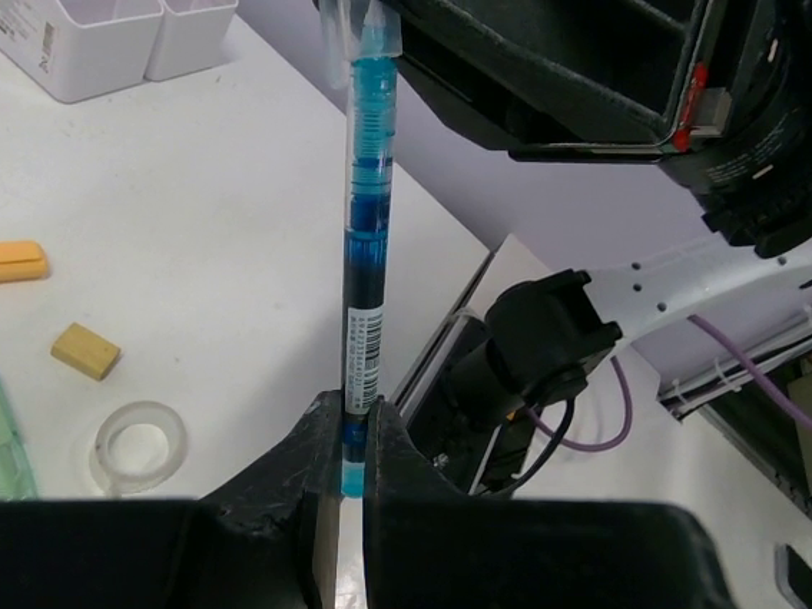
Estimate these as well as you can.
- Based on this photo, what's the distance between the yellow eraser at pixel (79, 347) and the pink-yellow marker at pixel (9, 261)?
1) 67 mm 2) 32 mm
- 1
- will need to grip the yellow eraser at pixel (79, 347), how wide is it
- 24 mm
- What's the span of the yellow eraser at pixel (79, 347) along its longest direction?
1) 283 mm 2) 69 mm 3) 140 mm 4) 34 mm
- 4
